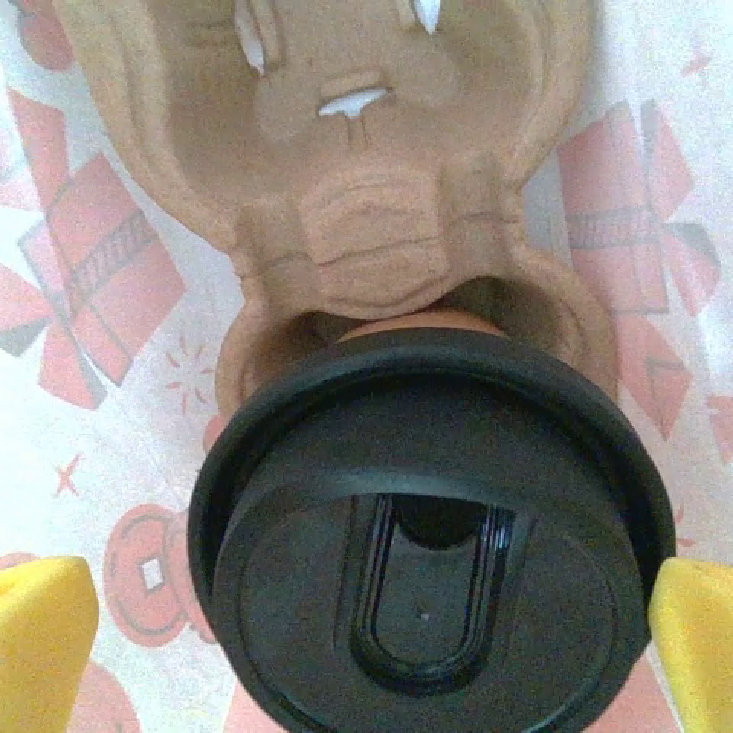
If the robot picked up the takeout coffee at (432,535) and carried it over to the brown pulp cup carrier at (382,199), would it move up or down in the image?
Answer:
Up.
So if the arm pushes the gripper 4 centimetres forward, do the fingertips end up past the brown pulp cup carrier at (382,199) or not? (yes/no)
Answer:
No.
